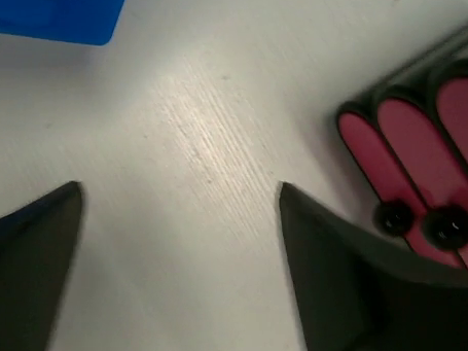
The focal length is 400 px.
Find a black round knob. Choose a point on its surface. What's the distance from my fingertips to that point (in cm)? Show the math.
Where the fingertips would meet: pixel (179, 192), depth ≈ 14.9 cm
Black round knob: pixel (394, 217), depth ≈ 30.7 cm
Forward = object depth - fingertip depth = 30.7 - 14.9 = 15.8 cm
Right of the fingertips ≈ 15.8 cm
Down from the fingertips ≈ 3.7 cm
Distance = √(forward² + right² + down²) = √(15.8² + 15.8² + 3.7²) = 22.6 cm
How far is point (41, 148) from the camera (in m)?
0.32
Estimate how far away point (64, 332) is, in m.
0.31
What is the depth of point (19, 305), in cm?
9.6
